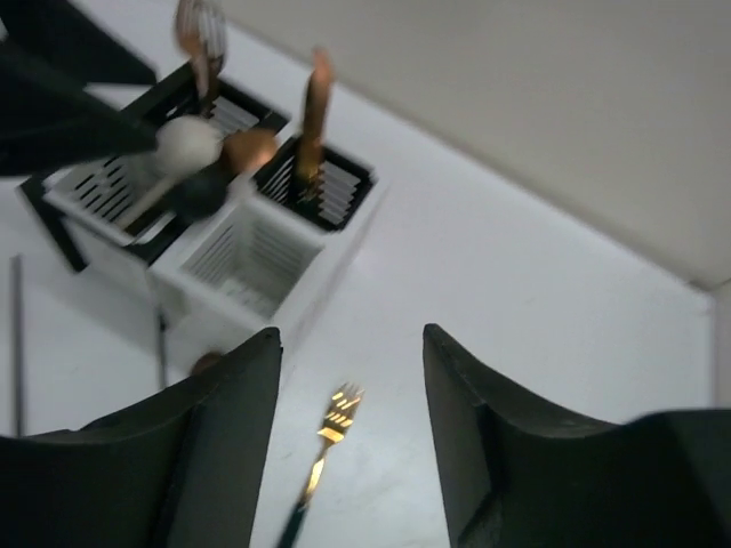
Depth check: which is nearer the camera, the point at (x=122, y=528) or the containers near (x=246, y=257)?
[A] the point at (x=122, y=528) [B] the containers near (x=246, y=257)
[A] the point at (x=122, y=528)
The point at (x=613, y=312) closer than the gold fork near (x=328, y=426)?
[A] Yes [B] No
[B] No
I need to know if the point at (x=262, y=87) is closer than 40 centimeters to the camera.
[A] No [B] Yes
[A] No
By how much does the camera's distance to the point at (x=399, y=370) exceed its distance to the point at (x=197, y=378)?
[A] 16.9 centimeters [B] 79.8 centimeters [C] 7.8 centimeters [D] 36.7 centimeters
[D] 36.7 centimeters
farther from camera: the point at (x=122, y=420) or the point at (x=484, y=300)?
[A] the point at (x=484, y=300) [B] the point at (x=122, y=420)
[A] the point at (x=484, y=300)
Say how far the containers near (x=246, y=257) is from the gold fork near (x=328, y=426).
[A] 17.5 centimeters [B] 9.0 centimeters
[A] 17.5 centimeters
